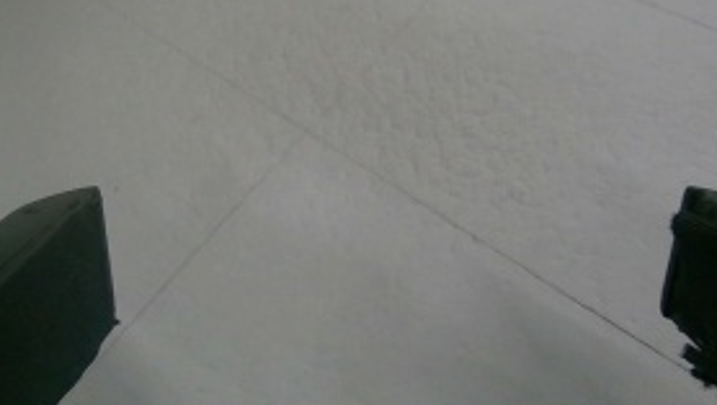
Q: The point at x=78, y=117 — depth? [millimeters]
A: Approx. 169 millimeters
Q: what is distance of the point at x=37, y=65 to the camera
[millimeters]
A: Approx. 179 millimeters
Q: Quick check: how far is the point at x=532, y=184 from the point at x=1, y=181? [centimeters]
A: Approx. 15 centimeters
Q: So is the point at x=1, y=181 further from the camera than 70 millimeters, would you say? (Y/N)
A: Y
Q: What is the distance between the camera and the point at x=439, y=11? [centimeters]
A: Approx. 17 centimeters
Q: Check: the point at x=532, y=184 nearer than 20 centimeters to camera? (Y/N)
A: Y
